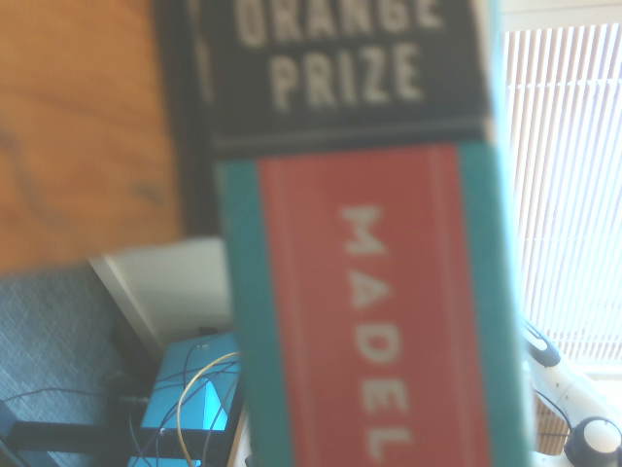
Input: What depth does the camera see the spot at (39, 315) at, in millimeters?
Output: Roughly 1714 millimeters.
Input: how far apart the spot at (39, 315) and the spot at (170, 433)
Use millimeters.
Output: I get 574 millimeters.
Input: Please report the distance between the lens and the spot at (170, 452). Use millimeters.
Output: Its depth is about 1426 millimeters.
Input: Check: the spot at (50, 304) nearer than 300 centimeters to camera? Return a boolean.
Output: true
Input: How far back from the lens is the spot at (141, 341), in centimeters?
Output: Roughly 226.9 centimeters.
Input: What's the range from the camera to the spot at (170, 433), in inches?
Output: Maybe 56.9 inches.
